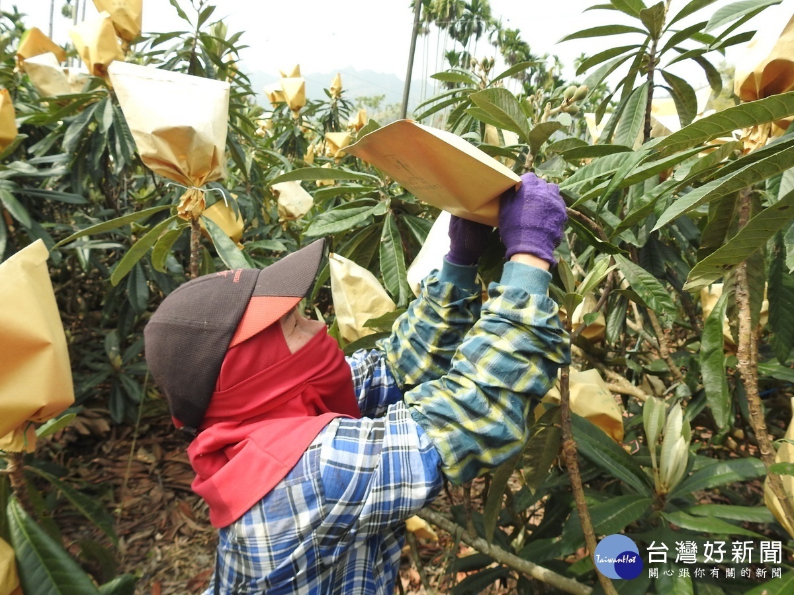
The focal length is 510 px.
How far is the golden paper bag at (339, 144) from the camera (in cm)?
333.5
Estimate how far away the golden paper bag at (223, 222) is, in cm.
168.7
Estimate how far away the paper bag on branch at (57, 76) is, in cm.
224.6
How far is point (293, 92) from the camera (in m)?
4.008
